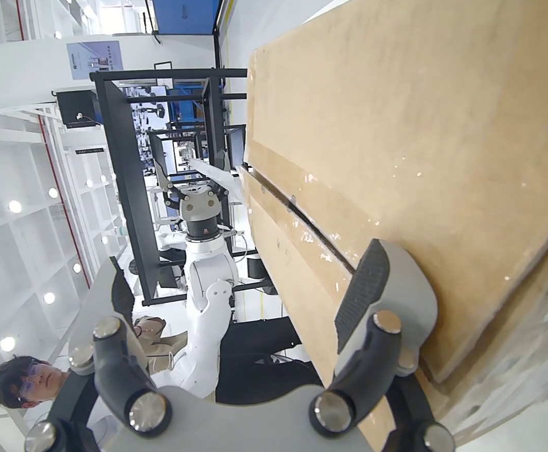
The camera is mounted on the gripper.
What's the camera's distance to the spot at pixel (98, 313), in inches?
About 3.0 inches.
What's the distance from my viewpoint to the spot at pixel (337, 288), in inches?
Roughly 5.8 inches from the viewpoint.
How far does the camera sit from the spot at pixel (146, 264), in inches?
About 33.1 inches from the camera.
